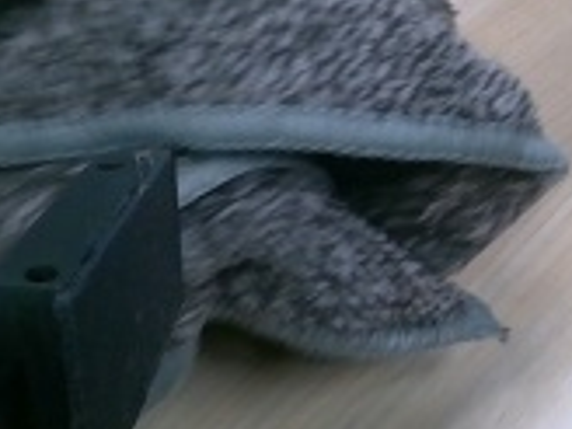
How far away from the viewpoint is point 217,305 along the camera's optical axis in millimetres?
115

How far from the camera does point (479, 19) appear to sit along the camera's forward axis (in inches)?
7.73

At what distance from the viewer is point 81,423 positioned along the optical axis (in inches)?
2.83

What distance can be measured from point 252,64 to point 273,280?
35 mm

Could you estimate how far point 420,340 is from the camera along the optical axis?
130 mm

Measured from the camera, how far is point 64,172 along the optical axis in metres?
0.10

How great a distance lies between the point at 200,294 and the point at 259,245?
1.2cm

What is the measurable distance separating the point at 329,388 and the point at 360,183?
0.04 m

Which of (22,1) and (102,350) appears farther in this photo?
(22,1)

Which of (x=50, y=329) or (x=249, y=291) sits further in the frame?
(x=249, y=291)

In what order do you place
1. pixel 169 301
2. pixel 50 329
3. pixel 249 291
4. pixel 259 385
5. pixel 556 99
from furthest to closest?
pixel 556 99 → pixel 259 385 → pixel 249 291 → pixel 169 301 → pixel 50 329

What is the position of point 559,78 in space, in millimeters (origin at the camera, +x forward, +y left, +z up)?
(188, -70, 35)

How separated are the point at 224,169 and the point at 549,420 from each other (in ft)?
0.28

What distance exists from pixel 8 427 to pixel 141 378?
17 millimetres

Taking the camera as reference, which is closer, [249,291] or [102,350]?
[102,350]

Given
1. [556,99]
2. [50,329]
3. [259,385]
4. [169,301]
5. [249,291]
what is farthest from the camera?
[556,99]

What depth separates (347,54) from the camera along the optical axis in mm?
107

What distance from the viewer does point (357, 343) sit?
0.420ft

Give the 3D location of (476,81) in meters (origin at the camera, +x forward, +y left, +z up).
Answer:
(0.109, -0.028, 0.020)

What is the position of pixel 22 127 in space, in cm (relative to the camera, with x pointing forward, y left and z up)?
(10.9, 3.7, 1.2)

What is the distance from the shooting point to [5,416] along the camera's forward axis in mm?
71

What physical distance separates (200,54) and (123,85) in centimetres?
1.2

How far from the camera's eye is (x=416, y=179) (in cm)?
12.5
